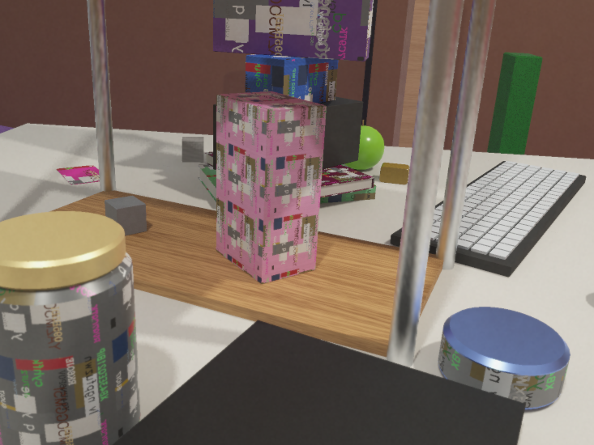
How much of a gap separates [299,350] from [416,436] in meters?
0.103

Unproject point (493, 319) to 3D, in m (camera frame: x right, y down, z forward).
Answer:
(0.144, 0.071, 0.430)

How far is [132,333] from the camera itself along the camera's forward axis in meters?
0.322

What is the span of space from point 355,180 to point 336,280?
0.248m

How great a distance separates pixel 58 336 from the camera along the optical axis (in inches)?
11.05

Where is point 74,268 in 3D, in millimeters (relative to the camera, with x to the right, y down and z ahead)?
(-106, 22, 276)

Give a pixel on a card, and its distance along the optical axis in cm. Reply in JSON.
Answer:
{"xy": [80, 174], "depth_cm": 83.3}

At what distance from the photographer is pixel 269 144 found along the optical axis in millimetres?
474

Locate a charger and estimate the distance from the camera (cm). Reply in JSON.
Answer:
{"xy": [394, 173], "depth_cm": 86.5}

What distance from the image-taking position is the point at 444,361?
412 millimetres

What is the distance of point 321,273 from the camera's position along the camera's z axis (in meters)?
0.545

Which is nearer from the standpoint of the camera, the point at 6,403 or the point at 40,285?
the point at 40,285

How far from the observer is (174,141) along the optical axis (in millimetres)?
1050

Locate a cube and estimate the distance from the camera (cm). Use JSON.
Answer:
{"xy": [127, 214], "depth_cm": 59.8}

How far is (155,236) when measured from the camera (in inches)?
23.90

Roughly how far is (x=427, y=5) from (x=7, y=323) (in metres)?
1.967

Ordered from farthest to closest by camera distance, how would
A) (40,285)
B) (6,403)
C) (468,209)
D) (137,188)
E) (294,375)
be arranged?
(137,188) > (468,209) > (294,375) > (6,403) > (40,285)

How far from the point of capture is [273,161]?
0.481 metres

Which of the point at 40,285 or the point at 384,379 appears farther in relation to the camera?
the point at 384,379

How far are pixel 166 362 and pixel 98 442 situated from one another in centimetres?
10.7

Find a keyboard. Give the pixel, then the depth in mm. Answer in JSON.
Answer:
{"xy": [506, 214], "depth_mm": 710}
